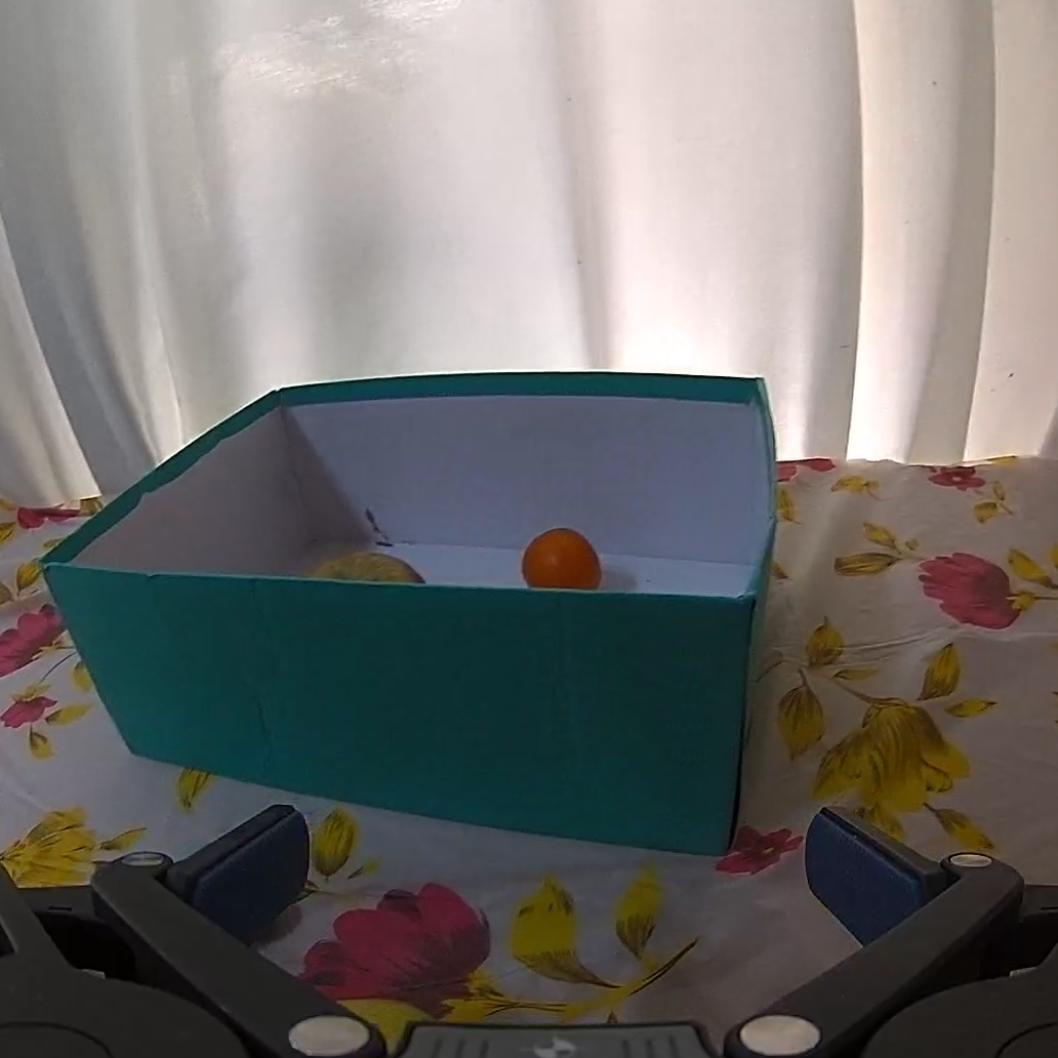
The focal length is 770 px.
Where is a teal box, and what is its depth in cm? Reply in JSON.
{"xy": [478, 697], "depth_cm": 24.1}
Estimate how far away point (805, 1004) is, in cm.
6.0
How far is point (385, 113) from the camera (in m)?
0.389
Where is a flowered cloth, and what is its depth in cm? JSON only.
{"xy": [1007, 659], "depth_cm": 32.8}
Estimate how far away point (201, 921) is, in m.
0.073
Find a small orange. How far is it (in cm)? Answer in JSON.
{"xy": [557, 558], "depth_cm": 37.6}
